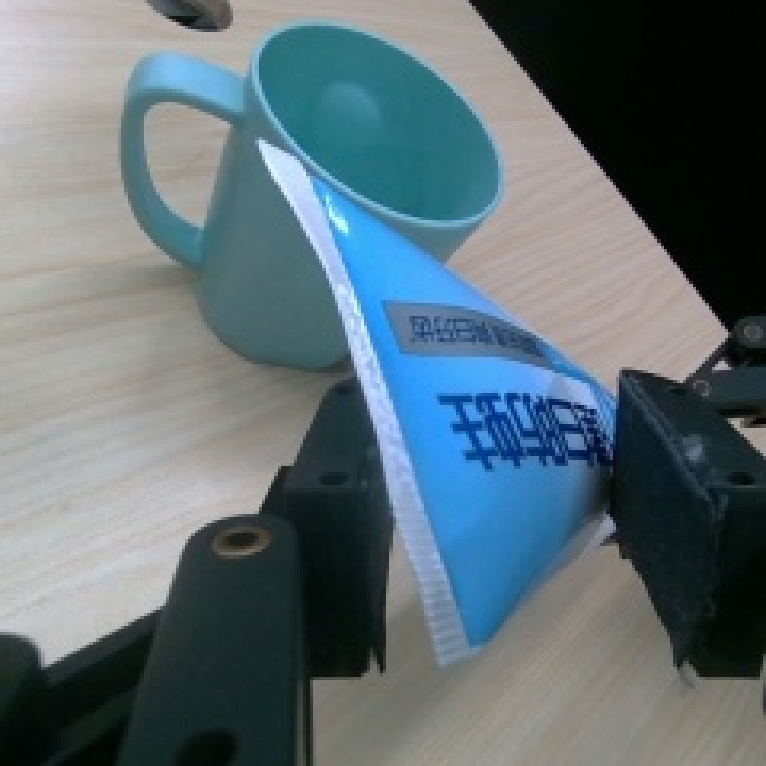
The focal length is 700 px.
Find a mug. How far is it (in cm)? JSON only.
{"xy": [336, 97], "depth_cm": 25.2}
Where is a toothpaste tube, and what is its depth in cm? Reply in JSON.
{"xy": [489, 413], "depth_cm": 8.7}
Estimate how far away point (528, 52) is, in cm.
65.2
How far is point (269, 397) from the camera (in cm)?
26.3
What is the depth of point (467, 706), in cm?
24.3
